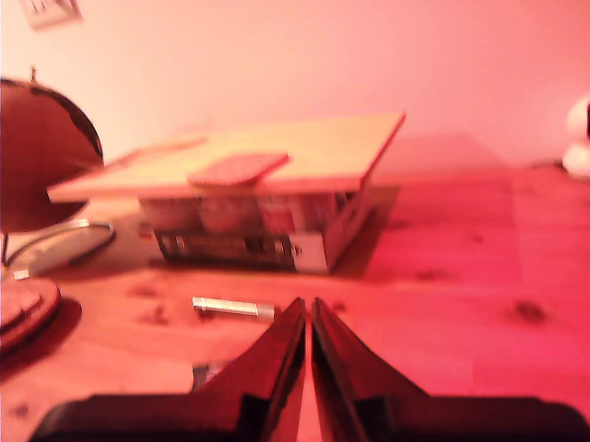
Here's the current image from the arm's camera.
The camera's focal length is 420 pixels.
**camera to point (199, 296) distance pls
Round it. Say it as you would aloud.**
Fifty-three centimetres.

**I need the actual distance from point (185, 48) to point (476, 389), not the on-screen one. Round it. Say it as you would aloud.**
Eighty-one centimetres.

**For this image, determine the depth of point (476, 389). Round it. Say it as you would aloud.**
Thirty-three centimetres.

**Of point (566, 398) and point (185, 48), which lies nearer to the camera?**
Point (566, 398).

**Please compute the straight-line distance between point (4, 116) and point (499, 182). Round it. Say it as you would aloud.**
Seventy-seven centimetres.

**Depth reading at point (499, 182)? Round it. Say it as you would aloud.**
Sixty-nine centimetres.

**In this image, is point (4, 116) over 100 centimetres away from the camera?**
No.

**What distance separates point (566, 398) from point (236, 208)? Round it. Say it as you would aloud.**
Forty centimetres.

